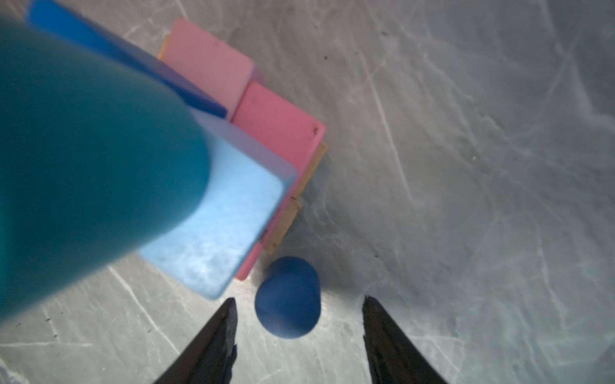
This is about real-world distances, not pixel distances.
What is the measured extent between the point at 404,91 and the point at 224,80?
2.90 inches

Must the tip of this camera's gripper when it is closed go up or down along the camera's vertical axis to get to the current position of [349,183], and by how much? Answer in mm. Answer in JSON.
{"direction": "up", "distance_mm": 52}

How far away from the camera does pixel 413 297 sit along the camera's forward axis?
106mm

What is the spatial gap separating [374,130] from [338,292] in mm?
76

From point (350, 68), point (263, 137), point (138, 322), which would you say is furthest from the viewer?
point (138, 322)

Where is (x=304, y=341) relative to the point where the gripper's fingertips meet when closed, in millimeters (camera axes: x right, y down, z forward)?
(3, 27, 20)

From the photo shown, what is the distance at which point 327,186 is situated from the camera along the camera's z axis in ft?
0.333

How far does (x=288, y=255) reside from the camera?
10.8 centimetres

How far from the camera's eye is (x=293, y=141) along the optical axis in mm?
70

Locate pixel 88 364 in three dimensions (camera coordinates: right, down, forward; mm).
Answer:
(-126, 99, 127)

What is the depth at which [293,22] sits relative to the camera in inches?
3.67

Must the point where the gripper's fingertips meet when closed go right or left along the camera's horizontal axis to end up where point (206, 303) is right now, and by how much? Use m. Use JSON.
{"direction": "left", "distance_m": 0.049}

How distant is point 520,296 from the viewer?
0.101m

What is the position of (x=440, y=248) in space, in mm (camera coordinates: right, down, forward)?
(66, 27, 101)

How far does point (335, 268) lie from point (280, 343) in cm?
5.0

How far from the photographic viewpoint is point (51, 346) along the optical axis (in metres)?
0.128

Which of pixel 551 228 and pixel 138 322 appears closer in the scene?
pixel 551 228

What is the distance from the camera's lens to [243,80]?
0.227 ft

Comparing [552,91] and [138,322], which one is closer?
[552,91]

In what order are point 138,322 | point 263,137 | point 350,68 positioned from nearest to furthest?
point 263,137, point 350,68, point 138,322

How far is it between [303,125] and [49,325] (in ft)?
0.604

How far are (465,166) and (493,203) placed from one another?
0.021 metres

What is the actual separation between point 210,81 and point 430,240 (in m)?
0.111

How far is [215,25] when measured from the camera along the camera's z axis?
96 millimetres

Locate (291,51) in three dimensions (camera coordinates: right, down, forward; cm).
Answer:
(-0.4, -5.6, 9.5)

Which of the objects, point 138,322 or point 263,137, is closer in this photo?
point 263,137

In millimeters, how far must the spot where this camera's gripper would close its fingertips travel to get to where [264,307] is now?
15
